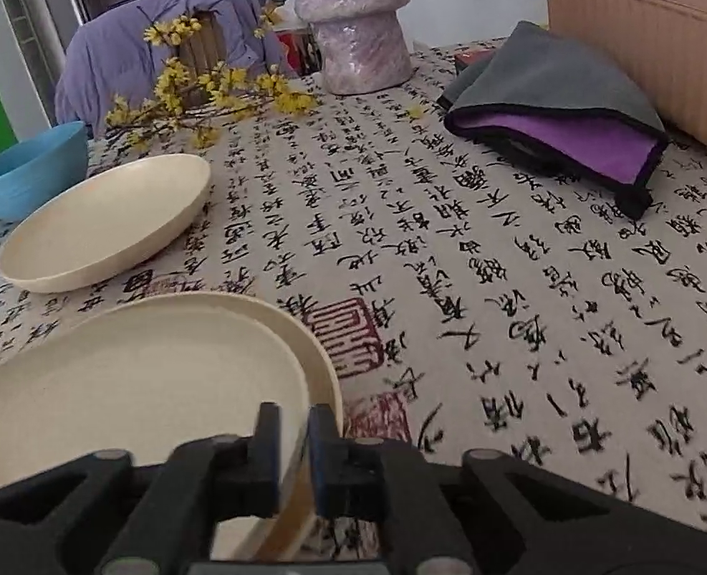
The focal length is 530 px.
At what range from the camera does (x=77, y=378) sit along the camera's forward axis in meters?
0.207

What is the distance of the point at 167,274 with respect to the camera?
346 millimetres

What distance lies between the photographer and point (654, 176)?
1.102 ft

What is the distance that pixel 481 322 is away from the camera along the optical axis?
25.4cm

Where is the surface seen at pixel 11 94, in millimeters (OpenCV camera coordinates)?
(-2053, -1200, 2607)

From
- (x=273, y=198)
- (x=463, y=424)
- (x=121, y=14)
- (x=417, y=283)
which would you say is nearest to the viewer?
(x=463, y=424)

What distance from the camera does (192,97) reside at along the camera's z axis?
0.601 metres

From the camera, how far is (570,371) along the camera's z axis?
0.220 m

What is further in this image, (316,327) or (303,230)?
(303,230)

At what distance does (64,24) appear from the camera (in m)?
3.602

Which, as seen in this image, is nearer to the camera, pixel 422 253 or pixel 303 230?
pixel 422 253

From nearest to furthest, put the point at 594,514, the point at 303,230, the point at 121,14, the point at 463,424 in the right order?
the point at 594,514 → the point at 463,424 → the point at 303,230 → the point at 121,14

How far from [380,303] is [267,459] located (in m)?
0.188

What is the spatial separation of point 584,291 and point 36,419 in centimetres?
26.8

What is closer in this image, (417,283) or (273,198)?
(417,283)

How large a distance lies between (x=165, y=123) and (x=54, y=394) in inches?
19.49

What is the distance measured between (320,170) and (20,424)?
1.012 ft

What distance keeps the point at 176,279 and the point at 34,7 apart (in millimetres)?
4239

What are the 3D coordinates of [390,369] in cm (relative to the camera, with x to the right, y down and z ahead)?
(1.7, 3.7, 24.3)

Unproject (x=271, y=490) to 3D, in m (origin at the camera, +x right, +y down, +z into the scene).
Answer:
(-0.014, 0.036, 0.089)

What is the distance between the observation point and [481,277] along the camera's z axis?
0.283 metres

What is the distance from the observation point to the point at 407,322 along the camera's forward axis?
26.6cm

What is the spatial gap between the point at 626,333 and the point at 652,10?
0.280 m
